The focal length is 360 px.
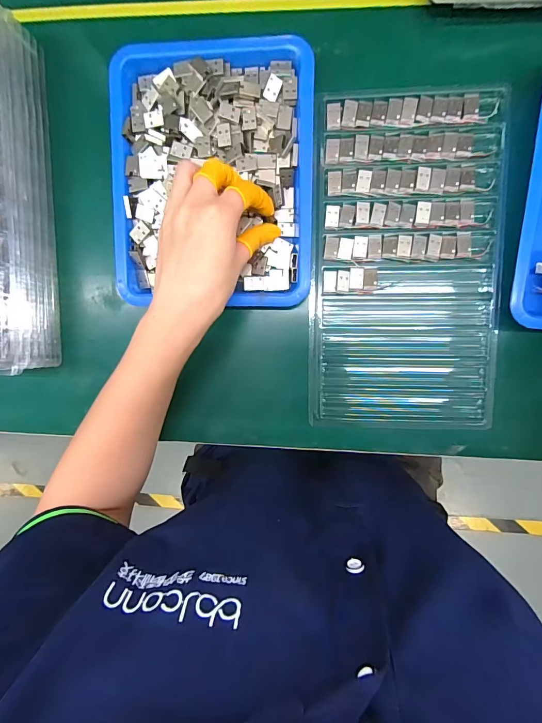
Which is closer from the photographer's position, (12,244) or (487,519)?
(12,244)

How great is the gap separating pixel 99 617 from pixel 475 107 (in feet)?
1.462

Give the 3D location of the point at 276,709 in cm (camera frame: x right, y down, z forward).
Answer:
(0.2, 12.1, 12.4)

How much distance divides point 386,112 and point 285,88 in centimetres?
8.8

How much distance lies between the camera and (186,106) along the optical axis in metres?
0.307

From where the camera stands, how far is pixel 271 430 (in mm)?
344

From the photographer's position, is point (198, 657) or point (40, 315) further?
point (40, 315)

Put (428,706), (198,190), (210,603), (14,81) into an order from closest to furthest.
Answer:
(428,706), (210,603), (198,190), (14,81)

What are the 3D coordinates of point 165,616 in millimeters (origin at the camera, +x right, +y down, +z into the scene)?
(-54, 130, 182)

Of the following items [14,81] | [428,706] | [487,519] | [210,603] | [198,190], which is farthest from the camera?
[487,519]

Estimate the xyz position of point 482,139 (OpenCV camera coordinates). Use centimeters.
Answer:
(17.9, -18.7, 30.0)

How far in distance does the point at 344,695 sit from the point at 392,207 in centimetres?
32.5

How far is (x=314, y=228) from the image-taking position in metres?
0.318

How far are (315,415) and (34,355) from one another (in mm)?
265

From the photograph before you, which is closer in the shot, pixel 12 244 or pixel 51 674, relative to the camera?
pixel 51 674

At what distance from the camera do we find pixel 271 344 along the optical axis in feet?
1.133

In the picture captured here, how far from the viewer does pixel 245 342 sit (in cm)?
35.1

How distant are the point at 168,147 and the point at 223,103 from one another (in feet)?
0.195

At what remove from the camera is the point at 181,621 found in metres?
0.179

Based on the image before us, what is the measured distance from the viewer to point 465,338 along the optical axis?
1.047 ft

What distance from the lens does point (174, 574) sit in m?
0.204

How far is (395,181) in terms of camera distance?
309 millimetres

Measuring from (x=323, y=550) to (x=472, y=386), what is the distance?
0.672 ft
